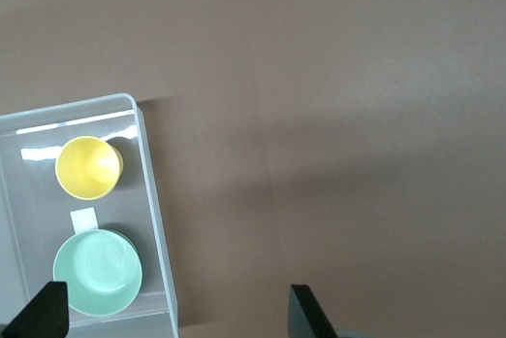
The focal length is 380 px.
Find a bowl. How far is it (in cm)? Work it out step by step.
Pixel: (97, 273)
Edges: (79, 233), (118, 312)
Span in pixels = sqrt((118 - 79)^2 + (312 - 233)^2) = 88 px
Real span: about 12.2 cm
Distance from the camera = focal length * real span / span in pixels = 380 * 12.2 / 88 = 52.7 cm
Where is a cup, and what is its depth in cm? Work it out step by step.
Pixel: (87, 167)
Edges: (72, 195), (103, 140)
Span in pixels = sqrt((103 - 72)^2 + (195 - 140)^2) = 63 px
Real span: about 8.2 cm
Distance from the camera = focal length * real span / span in pixels = 380 * 8.2 / 63 = 49.5 cm
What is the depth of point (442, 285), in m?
0.543
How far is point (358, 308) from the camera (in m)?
0.546
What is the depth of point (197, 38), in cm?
52.3
